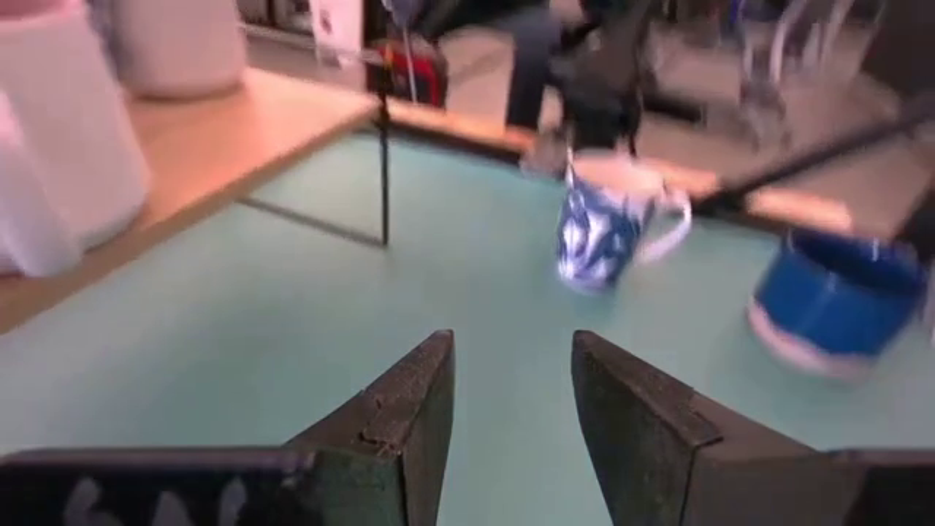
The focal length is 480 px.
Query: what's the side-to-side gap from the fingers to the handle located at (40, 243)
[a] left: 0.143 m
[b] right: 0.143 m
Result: [a] left: 0.143 m
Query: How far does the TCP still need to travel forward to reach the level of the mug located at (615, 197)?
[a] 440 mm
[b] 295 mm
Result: [b] 295 mm
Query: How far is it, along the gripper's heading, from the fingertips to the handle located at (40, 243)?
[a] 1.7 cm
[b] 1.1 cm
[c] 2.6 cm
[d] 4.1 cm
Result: [d] 4.1 cm
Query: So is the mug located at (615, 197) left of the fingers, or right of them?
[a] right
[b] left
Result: [a] right
